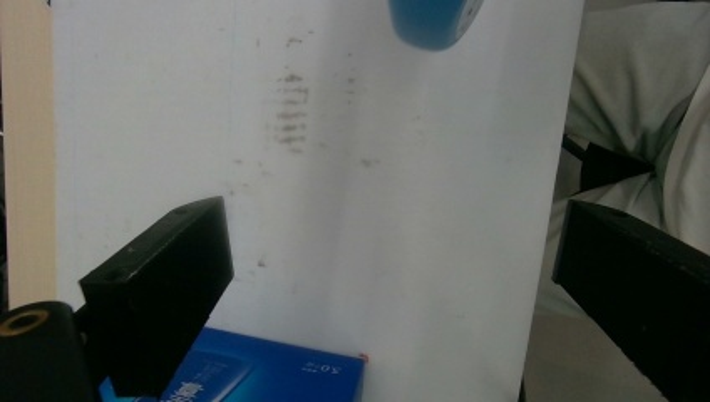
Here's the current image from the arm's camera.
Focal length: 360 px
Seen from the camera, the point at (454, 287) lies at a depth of 330 millimeters.
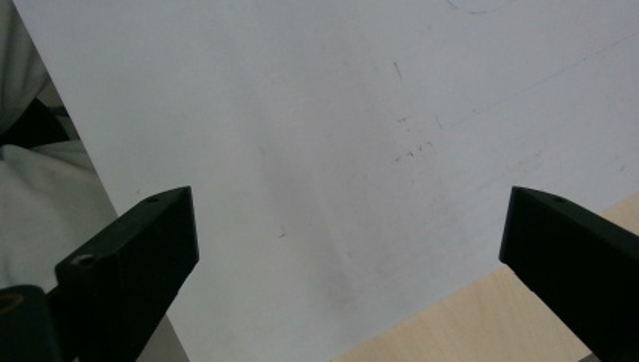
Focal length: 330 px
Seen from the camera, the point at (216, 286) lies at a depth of 242 millimeters.
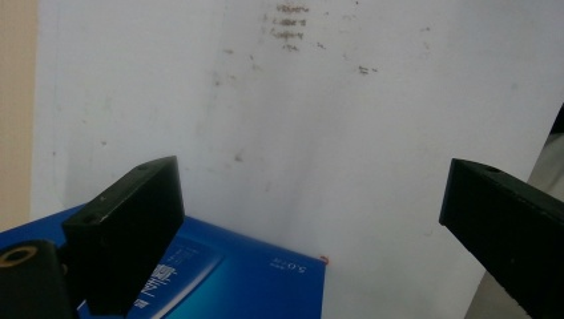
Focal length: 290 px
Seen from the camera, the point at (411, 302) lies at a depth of 286 millimeters.
